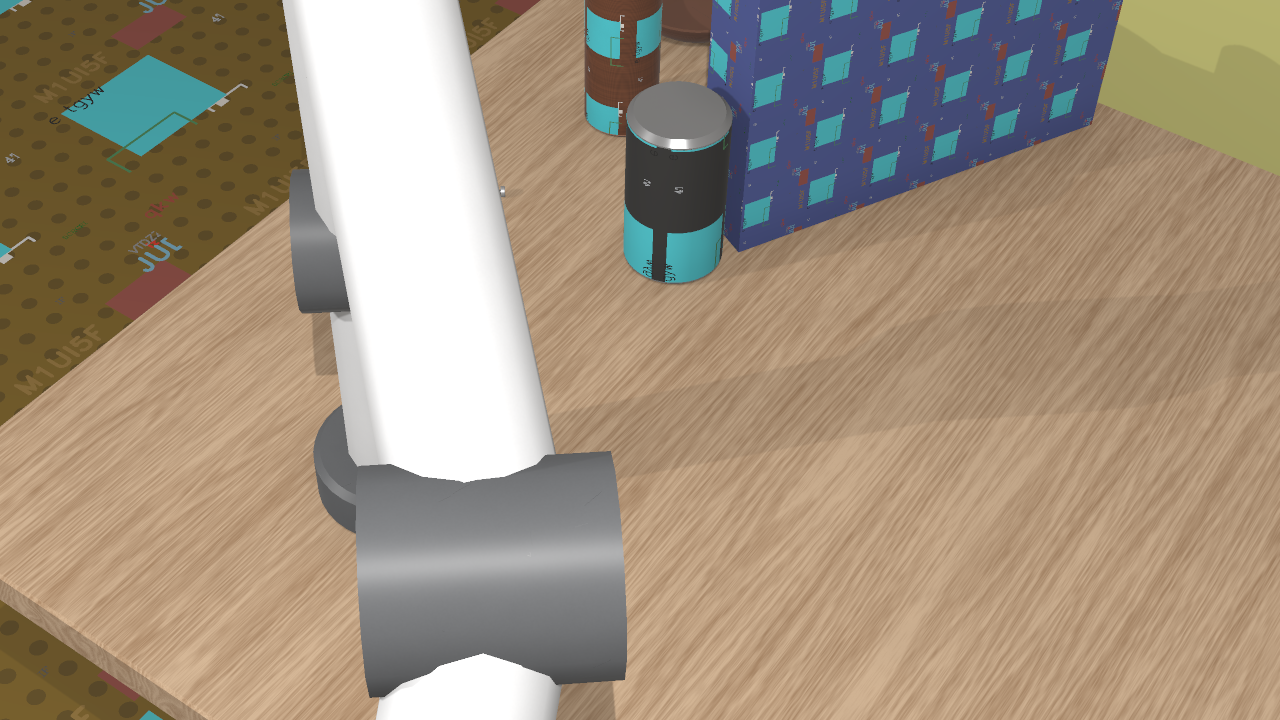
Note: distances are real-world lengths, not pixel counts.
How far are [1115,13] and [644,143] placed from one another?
36.5 cm

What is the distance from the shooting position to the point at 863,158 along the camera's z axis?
4.088 feet

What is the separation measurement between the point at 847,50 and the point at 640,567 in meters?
0.354

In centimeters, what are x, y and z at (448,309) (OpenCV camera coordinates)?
(-6.1, -1.6, 59.0)

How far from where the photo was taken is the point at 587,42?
128.4cm

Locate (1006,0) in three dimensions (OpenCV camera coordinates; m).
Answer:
(0.238, -0.234, 1.211)

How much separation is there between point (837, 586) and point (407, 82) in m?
0.531

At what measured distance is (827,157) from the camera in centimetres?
122.7

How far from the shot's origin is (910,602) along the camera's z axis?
1050mm

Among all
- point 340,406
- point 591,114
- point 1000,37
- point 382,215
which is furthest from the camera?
point 591,114

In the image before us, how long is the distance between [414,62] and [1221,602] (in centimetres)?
64.4

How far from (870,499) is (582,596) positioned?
0.561 metres

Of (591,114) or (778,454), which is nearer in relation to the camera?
(778,454)

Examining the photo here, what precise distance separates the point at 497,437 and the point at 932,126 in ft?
2.441

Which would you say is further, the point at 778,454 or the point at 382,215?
the point at 778,454

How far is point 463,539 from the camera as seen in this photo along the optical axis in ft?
1.843

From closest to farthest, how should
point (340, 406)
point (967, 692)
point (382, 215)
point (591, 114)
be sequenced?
point (382, 215) < point (967, 692) < point (340, 406) < point (591, 114)

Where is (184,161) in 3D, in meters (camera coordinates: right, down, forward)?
(-0.583, -0.254, 2.384)

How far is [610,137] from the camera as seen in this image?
1.328 meters

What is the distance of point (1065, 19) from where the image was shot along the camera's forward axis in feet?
4.116

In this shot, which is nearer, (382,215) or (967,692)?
(382,215)

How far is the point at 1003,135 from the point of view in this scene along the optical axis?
4.285 ft

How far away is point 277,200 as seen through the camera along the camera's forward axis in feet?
7.664
